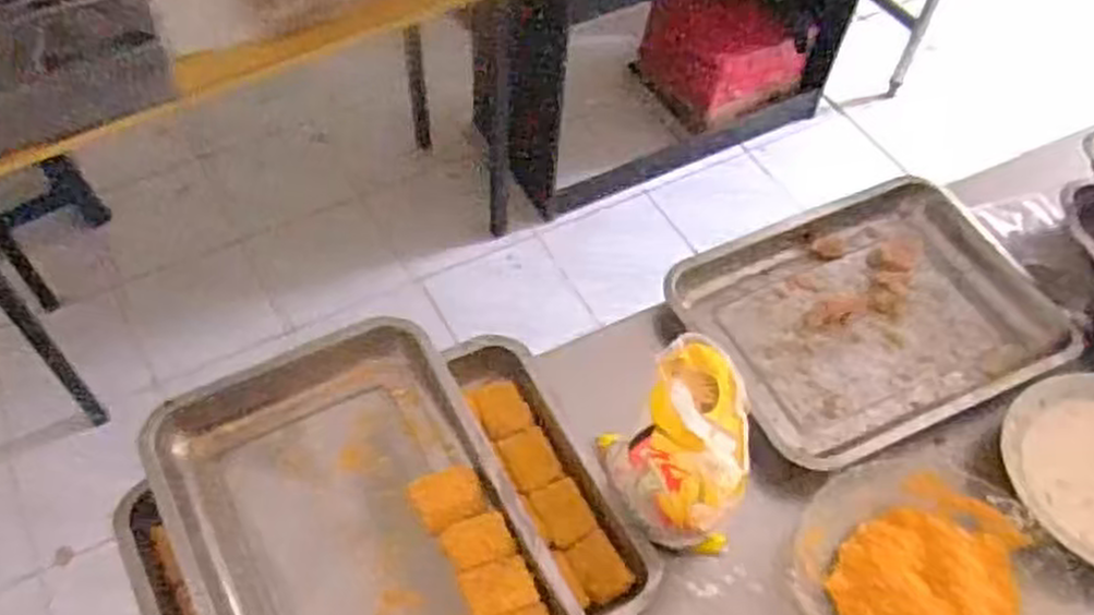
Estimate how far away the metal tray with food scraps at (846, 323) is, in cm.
84.4
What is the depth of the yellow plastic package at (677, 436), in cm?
66.6
